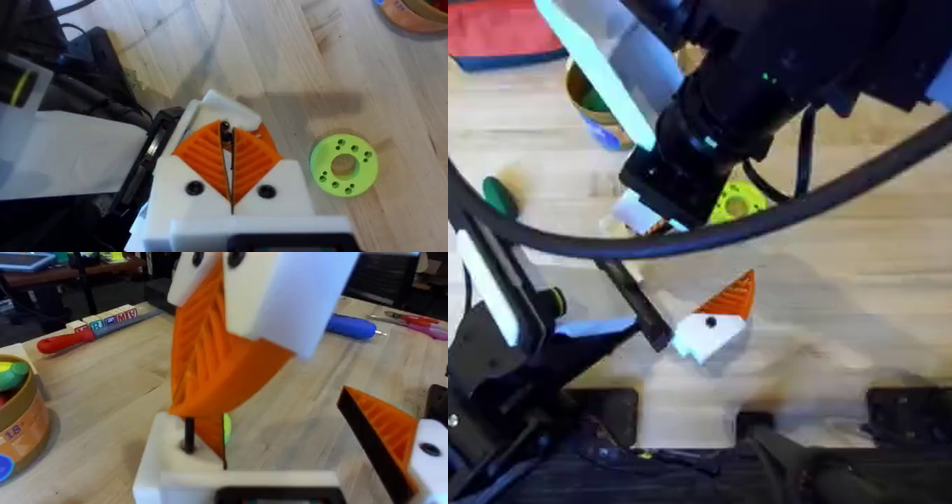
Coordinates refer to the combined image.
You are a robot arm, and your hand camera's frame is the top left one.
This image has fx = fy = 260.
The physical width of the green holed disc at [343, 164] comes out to 8.8 centimetres.
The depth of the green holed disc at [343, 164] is 37.0 centimetres.
